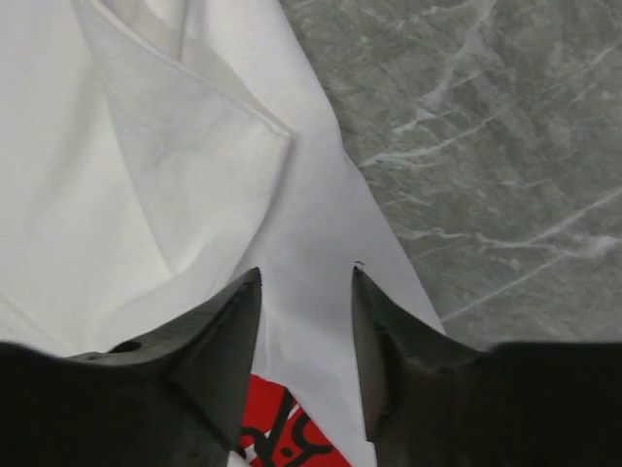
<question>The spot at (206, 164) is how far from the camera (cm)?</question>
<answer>17.0 cm</answer>
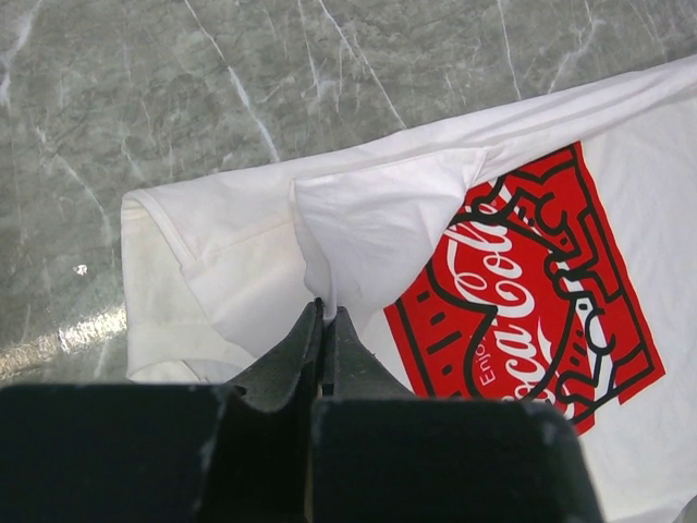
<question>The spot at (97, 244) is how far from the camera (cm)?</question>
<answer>26.7 cm</answer>
